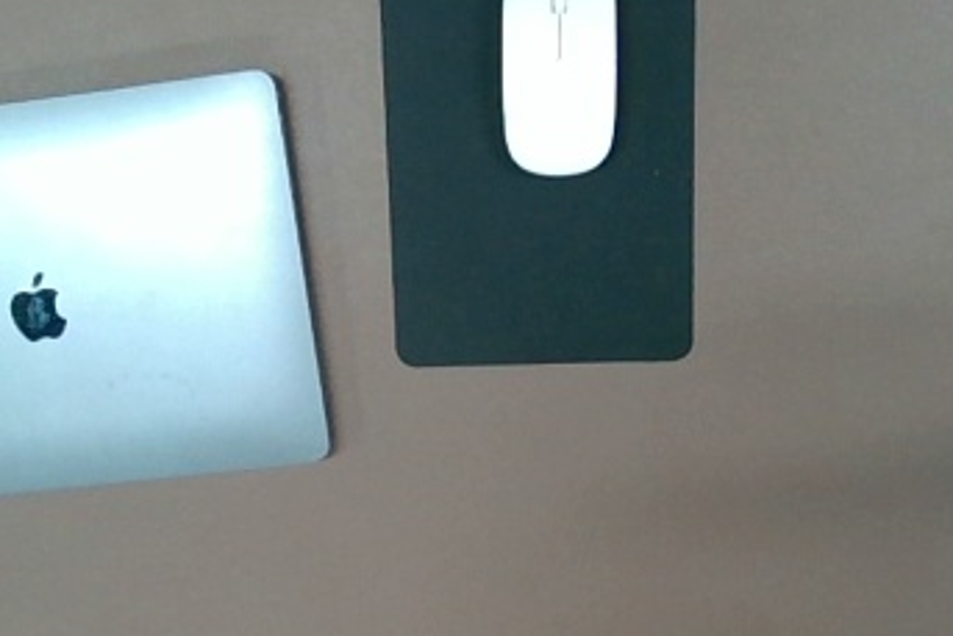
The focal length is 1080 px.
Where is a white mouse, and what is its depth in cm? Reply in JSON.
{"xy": [559, 4], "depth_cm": 54.2}
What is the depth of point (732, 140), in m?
0.575
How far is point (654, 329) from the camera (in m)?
0.598
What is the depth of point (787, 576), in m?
0.627
